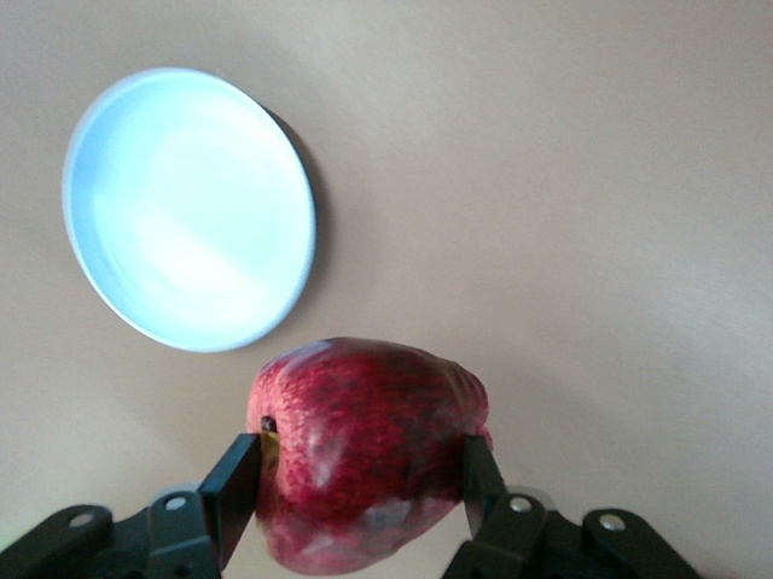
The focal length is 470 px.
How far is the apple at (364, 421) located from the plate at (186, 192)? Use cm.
29.2 cm
